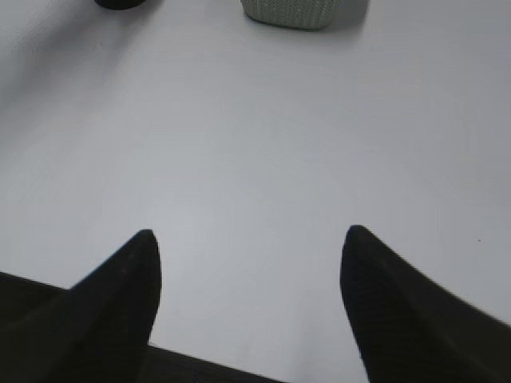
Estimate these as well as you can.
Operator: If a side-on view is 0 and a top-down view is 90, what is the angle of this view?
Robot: 62 deg.
